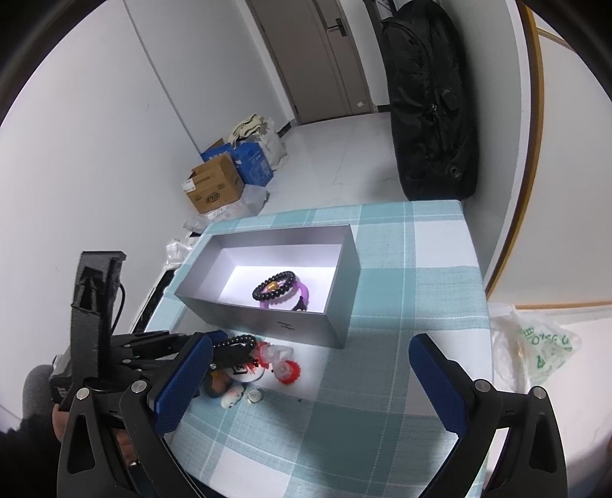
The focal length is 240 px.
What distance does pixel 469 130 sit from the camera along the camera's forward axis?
0.294 metres

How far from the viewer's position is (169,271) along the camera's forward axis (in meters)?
1.059

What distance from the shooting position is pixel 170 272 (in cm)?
105.0

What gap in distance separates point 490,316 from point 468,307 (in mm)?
328

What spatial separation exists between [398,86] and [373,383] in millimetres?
424

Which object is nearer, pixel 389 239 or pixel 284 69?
pixel 389 239

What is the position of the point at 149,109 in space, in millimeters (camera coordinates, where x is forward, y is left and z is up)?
(815, 856, 824)

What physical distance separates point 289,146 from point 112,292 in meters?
2.014

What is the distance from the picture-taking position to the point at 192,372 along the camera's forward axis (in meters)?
0.082

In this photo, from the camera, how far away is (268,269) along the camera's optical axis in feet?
0.990

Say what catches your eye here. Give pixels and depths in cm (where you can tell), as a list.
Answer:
- teal checked cloth (402, 268): 23.9 cm
- plastic bag (536, 344)
- box (268, 318): 19.0 cm
- tall black bag (428, 96): 26.6 cm

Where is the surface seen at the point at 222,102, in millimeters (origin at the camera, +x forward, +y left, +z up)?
(1318, 650, 1180)

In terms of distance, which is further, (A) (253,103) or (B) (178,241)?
(A) (253,103)

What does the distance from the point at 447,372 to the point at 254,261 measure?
27.0 centimetres

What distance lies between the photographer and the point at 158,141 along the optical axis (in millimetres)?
928

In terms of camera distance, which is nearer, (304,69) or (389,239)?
(389,239)

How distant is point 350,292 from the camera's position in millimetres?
220

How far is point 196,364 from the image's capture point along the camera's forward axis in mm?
86
